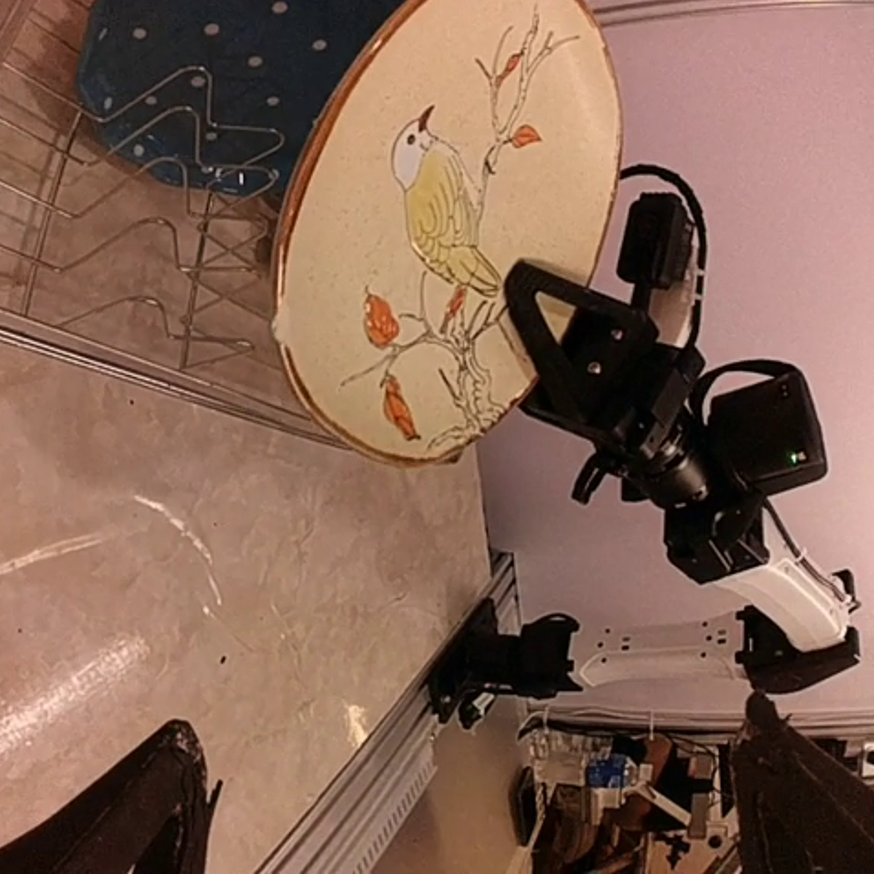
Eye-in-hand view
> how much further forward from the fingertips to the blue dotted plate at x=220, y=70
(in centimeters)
27.7 centimeters
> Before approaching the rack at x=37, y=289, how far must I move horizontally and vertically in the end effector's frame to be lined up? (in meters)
left: 0.213 meters, up: 0.033 meters
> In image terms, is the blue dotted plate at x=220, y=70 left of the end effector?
yes
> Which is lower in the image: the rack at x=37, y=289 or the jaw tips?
the jaw tips
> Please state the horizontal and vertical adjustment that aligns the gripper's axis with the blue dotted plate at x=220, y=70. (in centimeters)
left: 12.4 centimeters, up: 13.3 centimeters
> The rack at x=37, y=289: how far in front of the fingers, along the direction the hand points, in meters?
0.217 meters
